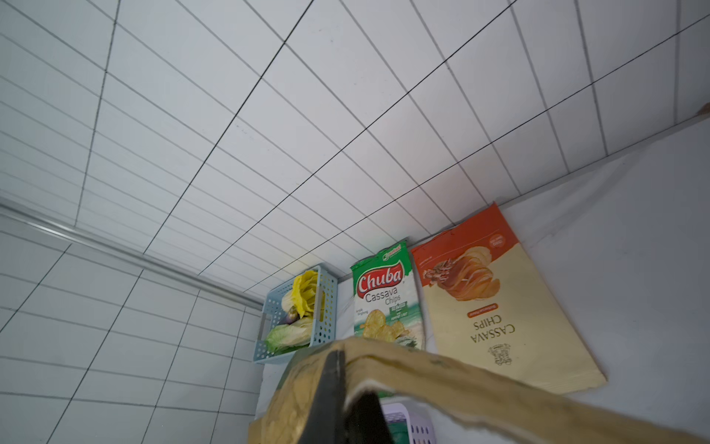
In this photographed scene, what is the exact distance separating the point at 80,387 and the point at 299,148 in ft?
2.342

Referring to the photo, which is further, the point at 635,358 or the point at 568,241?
the point at 568,241

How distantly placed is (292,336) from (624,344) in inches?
24.28

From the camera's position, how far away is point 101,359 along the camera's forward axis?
60.4 cm

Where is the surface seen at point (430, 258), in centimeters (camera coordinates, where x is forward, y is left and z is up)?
(52.8, -18.3, -7.1)

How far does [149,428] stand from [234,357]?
0.807 ft

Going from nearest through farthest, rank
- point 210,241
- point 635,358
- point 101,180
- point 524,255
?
point 635,358 < point 524,255 < point 101,180 < point 210,241

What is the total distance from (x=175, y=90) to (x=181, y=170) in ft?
0.529

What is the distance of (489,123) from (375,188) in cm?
21.7

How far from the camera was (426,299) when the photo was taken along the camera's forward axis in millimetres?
500

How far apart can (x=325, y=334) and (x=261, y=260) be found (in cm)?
27.1

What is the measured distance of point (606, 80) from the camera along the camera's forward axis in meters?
0.316

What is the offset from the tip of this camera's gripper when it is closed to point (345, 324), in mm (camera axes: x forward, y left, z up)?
(561, -1, -200)

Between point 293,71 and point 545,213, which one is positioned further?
point 545,213

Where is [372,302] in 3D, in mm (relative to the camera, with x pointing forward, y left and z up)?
(603, -67, -181)

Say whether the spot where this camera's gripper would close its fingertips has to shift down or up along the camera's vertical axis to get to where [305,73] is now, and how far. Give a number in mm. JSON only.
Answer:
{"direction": "up", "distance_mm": 242}

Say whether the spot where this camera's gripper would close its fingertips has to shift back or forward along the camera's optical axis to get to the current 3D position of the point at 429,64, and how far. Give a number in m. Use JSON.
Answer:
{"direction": "forward", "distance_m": 0.229}

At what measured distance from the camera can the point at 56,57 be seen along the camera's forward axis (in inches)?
13.47

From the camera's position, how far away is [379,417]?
63 millimetres

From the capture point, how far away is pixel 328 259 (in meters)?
0.707

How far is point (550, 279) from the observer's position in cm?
37.9

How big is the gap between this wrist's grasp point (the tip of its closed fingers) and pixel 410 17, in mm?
342

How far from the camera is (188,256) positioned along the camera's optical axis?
73.5 centimetres

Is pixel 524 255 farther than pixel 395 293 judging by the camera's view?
No

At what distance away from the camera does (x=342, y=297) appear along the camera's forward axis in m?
0.710

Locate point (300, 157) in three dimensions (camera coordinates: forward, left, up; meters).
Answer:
(0.452, 0.081, 0.109)

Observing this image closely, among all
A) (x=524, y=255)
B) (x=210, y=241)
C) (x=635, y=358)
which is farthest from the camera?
(x=210, y=241)
